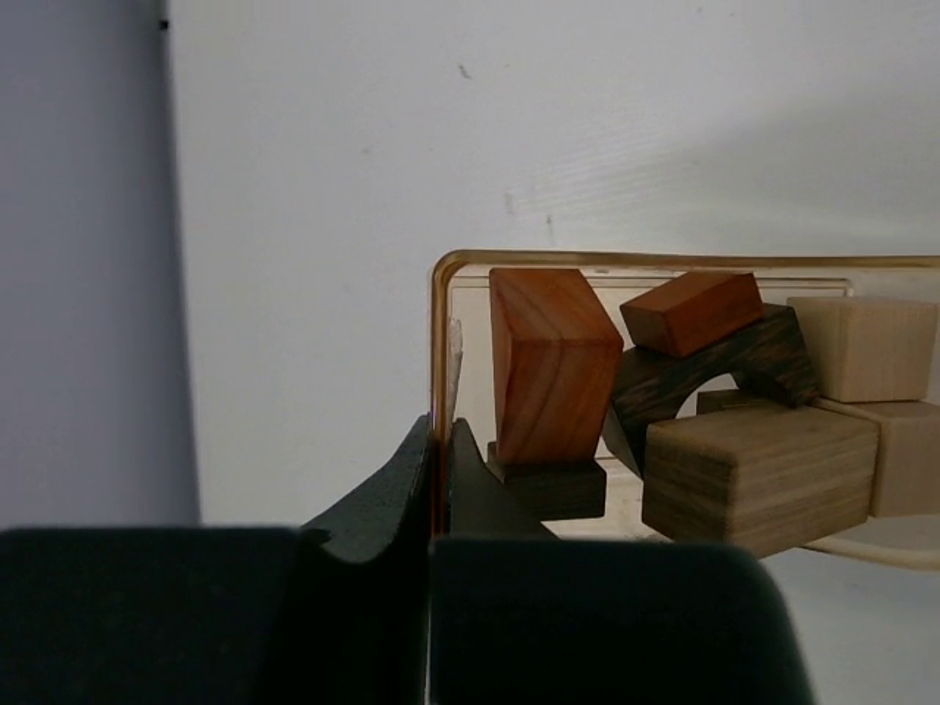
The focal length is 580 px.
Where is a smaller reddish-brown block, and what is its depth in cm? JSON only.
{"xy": [686, 315], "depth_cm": 14.9}
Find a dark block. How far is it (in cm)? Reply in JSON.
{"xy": [555, 491], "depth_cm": 13.1}
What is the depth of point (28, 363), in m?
0.389
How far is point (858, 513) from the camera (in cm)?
14.2
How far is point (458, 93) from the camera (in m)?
0.350
